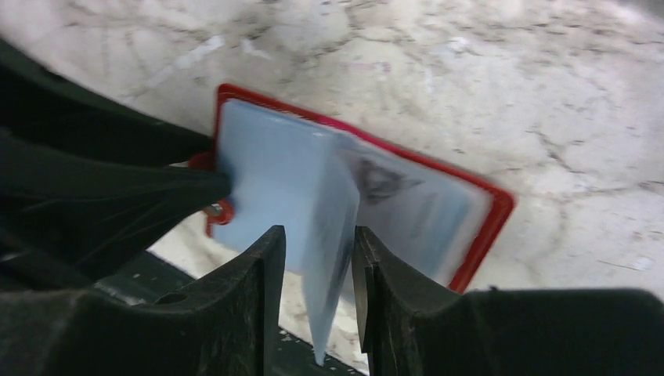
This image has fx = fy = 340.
Input: Find the depth of pixel (148, 178). Give it in centimeters. Just the number.
Output: 14.4
Input: Please report the distance between the lens and pixel (316, 23). Give it in centimeters. Just the number.
Output: 15.6
Input: What's farther from the viewpoint: pixel (223, 45) or pixel (217, 358)?
Output: pixel (223, 45)
